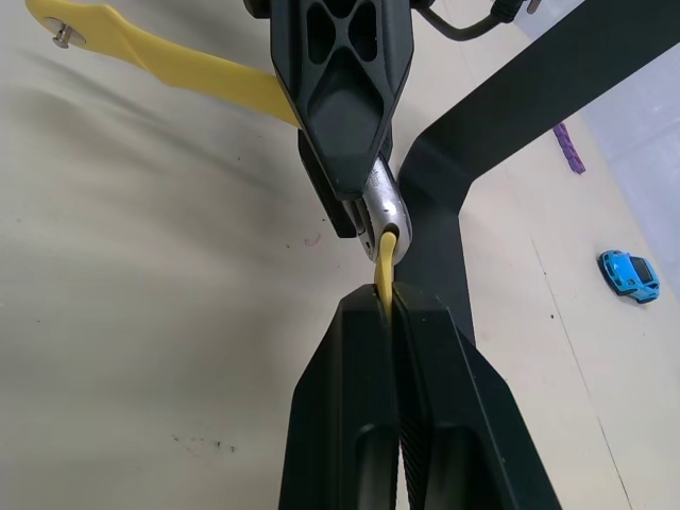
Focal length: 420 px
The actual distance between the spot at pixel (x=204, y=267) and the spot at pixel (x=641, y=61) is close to 211 mm.
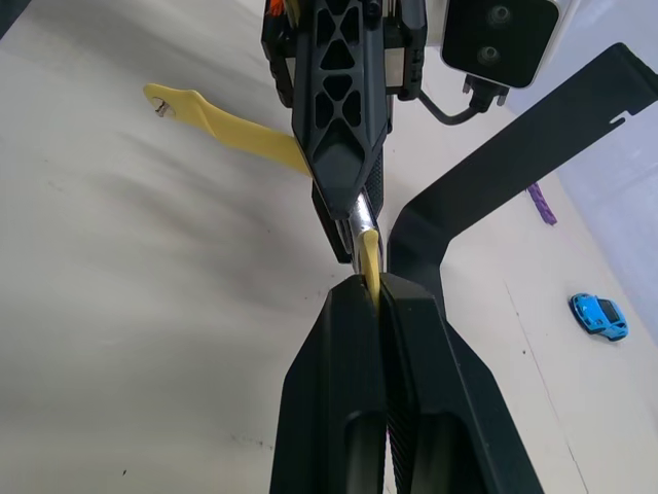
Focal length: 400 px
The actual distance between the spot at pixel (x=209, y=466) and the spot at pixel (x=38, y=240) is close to 101 mm.
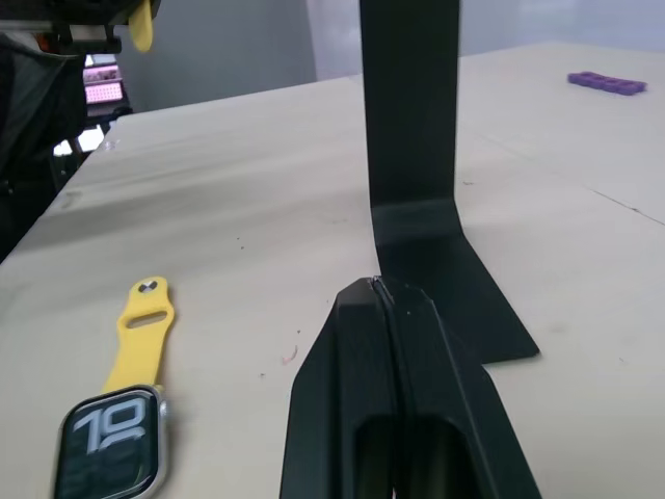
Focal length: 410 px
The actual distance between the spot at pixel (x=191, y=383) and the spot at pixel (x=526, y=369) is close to 139 mm.
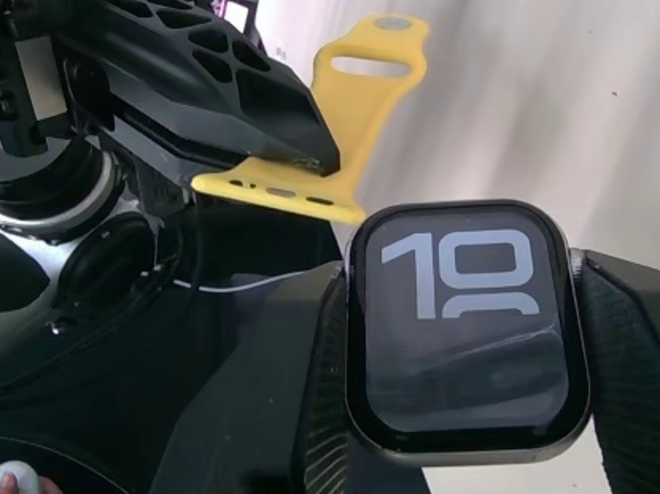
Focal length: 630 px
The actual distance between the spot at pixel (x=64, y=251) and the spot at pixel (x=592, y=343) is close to 296 mm.
